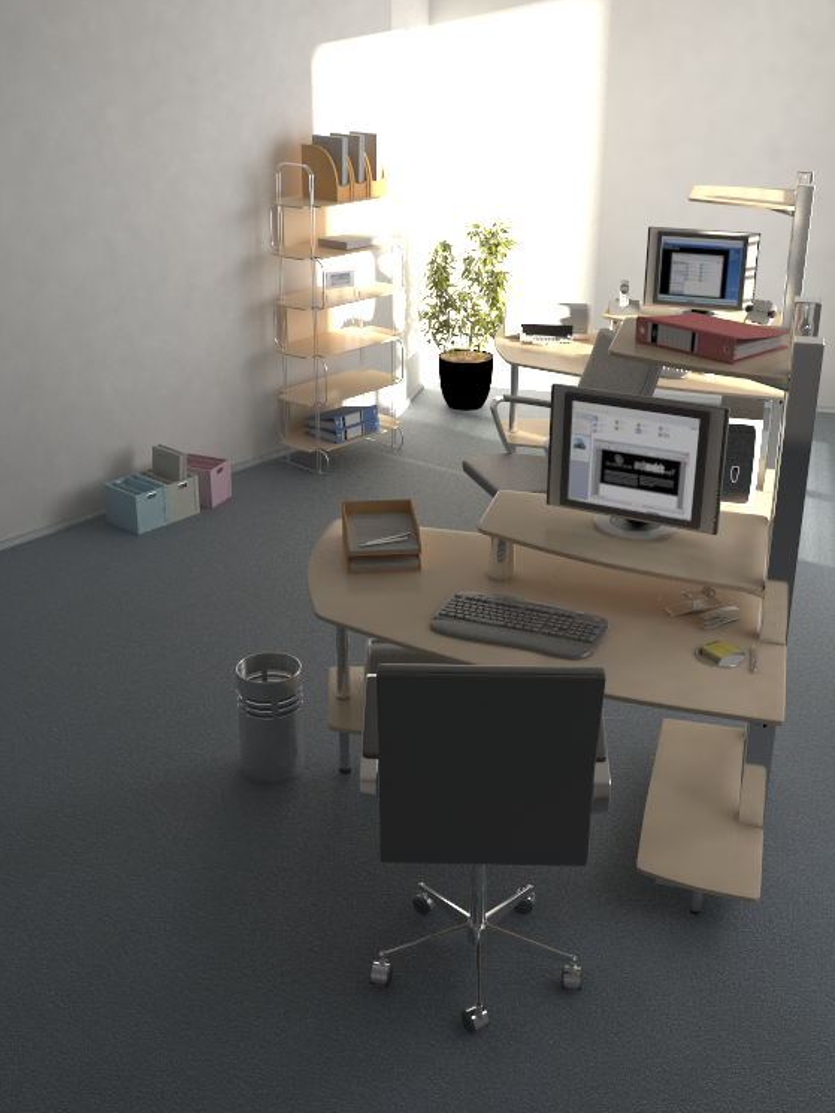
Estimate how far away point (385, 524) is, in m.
4.11
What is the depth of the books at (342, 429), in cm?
715.4
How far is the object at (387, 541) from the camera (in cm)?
405.0
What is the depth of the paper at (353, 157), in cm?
669.8
